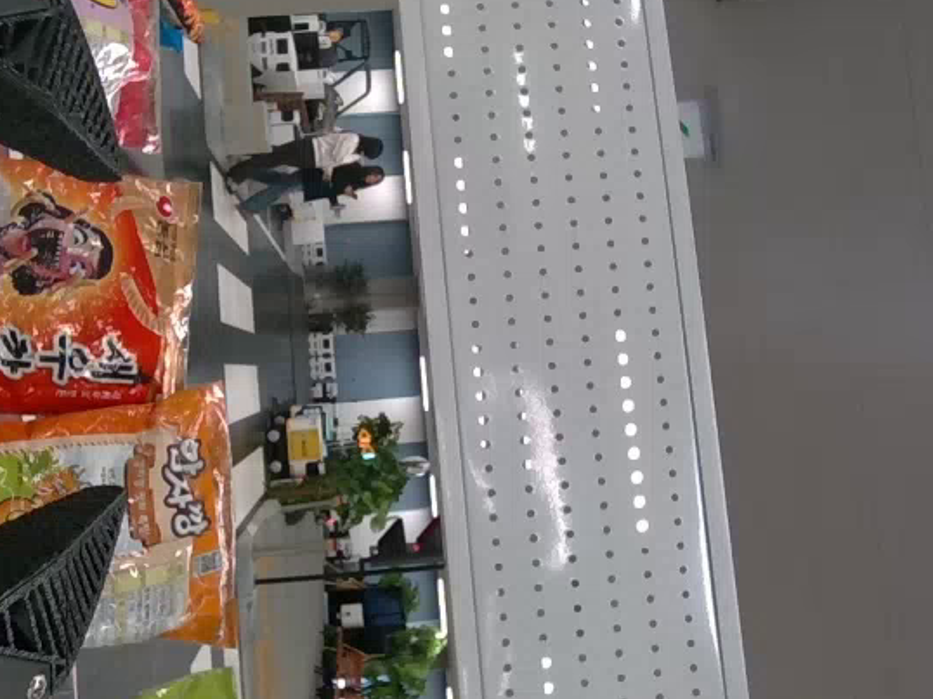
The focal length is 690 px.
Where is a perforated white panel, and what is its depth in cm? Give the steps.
Location: (569, 337)
Endpoints: (422, 350), (705, 322)
Span in the image = sqrt((705 - 422)**2 + (350 - 322)**2) = 284 px
Real span ~ 19.6 cm
Depth = focal length * real span / span in the image = 690 * 19.6 / 284 = 47.6 cm
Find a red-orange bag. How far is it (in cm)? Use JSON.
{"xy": [32, 292], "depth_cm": 39.3}
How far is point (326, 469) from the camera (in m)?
7.704
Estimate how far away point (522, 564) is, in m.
0.440
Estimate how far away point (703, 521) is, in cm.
45.0
